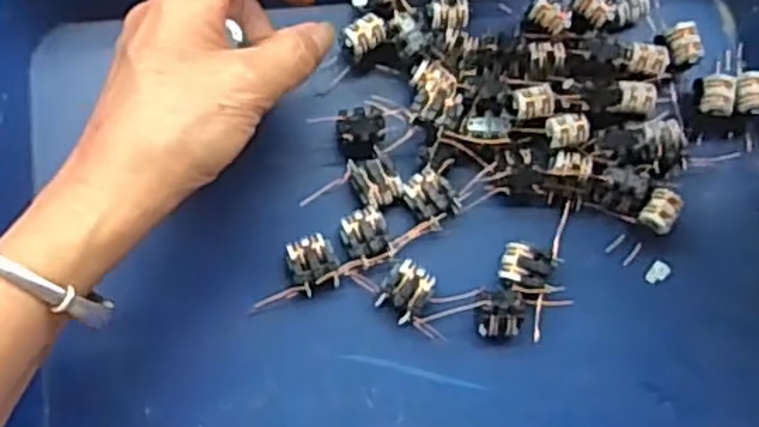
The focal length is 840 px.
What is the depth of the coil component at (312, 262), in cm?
36.4
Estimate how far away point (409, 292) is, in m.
0.360
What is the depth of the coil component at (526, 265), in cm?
37.1
